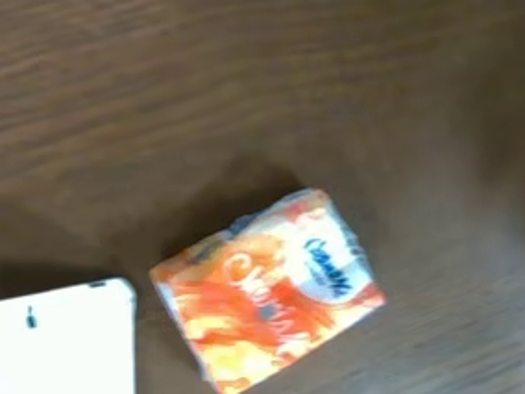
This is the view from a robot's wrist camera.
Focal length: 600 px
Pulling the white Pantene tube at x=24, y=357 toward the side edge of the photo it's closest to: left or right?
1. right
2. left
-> 2
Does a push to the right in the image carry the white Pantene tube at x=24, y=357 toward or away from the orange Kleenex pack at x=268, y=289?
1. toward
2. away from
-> 1
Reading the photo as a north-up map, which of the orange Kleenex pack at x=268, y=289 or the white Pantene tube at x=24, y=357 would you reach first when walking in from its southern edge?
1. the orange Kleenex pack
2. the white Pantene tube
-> 2
